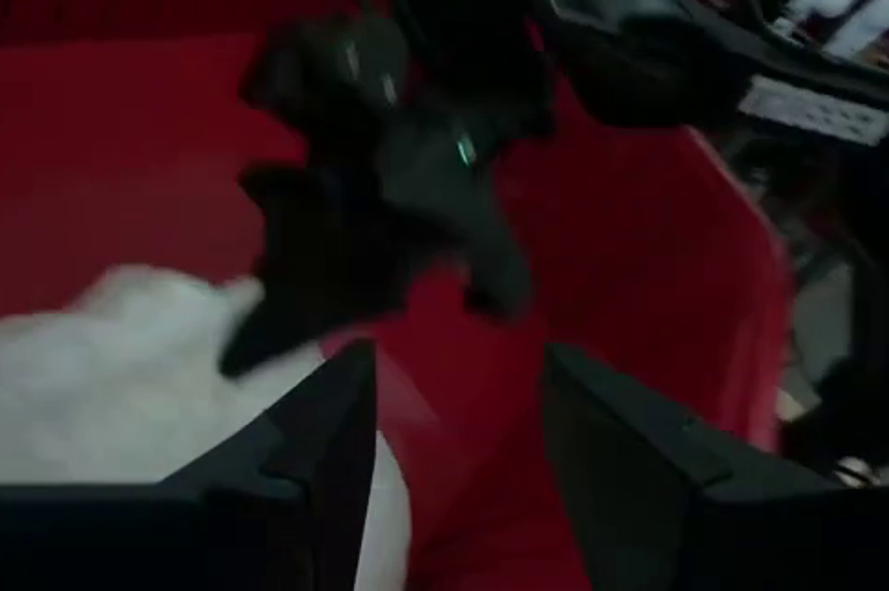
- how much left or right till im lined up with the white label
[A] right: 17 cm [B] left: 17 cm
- [A]
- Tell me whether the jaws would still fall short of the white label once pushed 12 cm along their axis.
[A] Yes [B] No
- [A]
